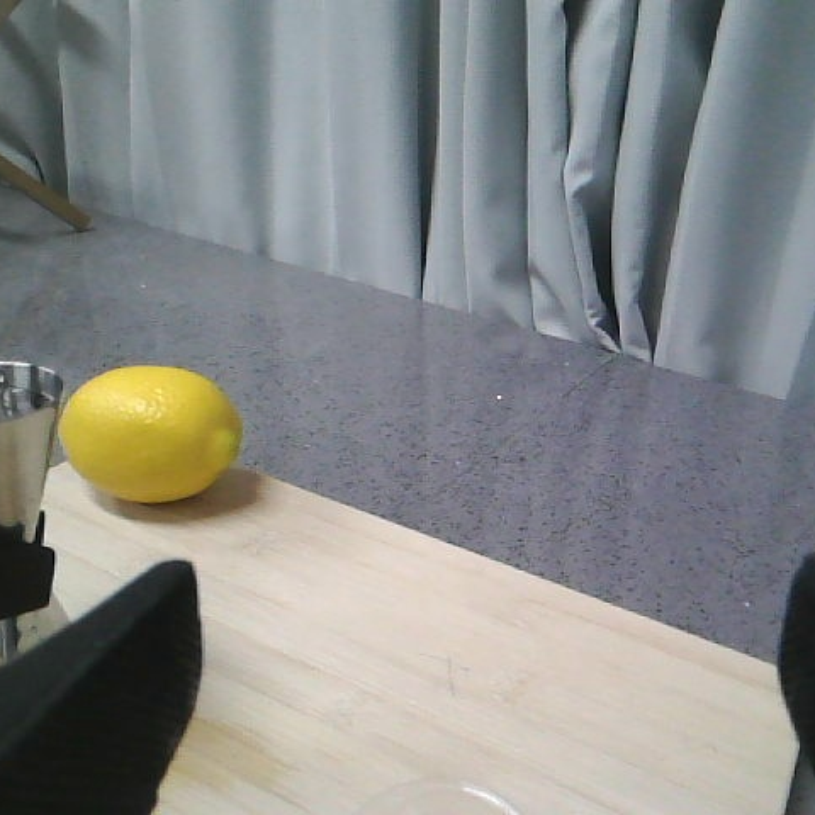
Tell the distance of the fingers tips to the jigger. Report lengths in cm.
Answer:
22.3 centimetres
